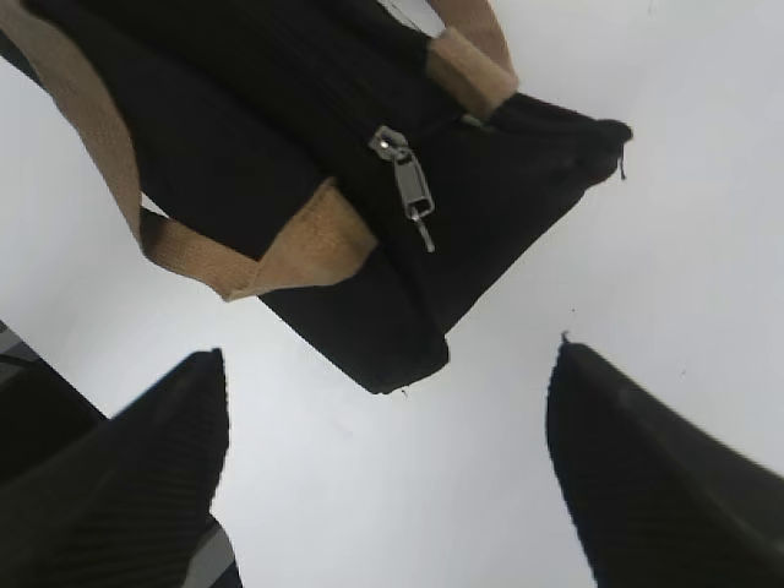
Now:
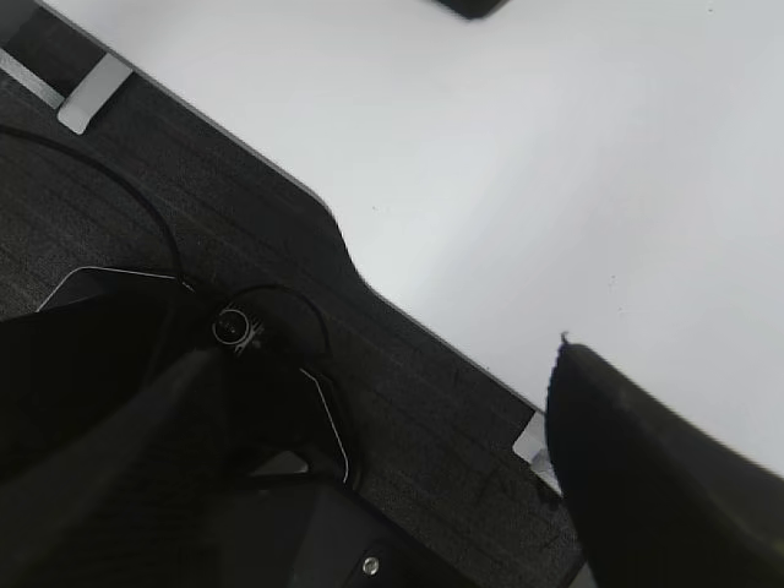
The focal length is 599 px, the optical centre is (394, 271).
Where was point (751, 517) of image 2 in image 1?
on the gripper
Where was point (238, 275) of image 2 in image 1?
hidden
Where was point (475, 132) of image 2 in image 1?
[356, 478]
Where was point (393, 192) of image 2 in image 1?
[278, 522]
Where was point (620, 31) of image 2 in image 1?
[499, 400]
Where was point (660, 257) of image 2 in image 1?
out of view
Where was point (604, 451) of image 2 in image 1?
on the gripper
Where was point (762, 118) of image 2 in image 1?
hidden
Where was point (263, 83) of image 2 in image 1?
hidden
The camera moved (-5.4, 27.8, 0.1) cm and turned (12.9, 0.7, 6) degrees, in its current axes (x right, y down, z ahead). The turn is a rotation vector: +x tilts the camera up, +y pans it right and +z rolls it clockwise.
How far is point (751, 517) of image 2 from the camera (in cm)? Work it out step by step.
In image 1: it moves with the camera, so can't triangulate
Depth by eye ~ 6.5 cm
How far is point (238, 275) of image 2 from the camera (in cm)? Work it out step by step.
In image 1: hidden, so can't triangulate
Depth by eye ~ 110.9 cm
